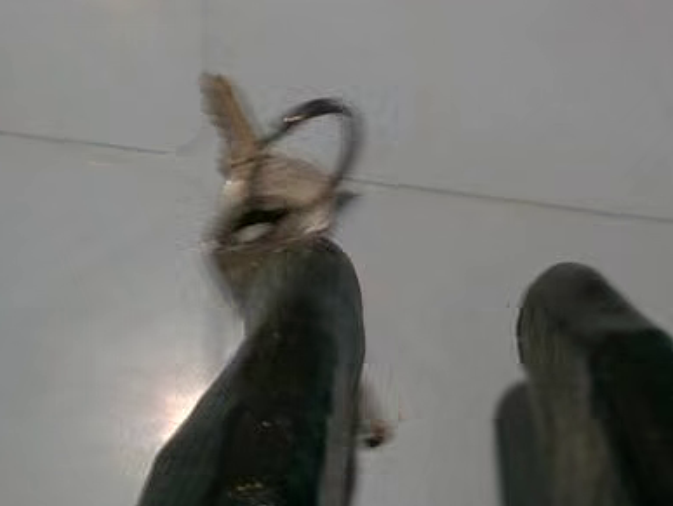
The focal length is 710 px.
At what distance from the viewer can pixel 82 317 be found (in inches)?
4.34

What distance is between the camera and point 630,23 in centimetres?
17.2

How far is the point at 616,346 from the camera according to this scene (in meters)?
0.077

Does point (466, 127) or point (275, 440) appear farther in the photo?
point (466, 127)

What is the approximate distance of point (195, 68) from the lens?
145mm

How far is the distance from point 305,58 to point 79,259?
6.4 cm

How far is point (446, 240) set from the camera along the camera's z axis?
4.93 inches

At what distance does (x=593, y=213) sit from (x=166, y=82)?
8.7 centimetres

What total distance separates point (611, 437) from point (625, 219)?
0.078 metres

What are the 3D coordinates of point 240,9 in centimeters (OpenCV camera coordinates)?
(-2.1, -5.3, 15.7)

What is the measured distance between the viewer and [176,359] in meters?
0.107

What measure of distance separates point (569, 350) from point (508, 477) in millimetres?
22

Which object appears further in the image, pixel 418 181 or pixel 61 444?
pixel 418 181

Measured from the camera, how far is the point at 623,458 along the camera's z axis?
65 millimetres

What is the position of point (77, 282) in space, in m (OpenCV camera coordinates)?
(-0.040, 0.005, 0.114)

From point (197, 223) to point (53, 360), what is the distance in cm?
3.3

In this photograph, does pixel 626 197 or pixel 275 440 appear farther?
pixel 626 197

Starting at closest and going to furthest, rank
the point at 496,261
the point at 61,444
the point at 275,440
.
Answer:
the point at 275,440
the point at 61,444
the point at 496,261

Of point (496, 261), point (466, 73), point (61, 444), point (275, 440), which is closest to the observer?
point (275, 440)

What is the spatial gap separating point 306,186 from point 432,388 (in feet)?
0.149

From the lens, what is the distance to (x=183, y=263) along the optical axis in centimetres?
11.9

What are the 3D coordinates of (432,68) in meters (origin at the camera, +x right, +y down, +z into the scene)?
(0.021, -0.040, 0.152)

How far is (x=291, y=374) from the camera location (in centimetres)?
7.4
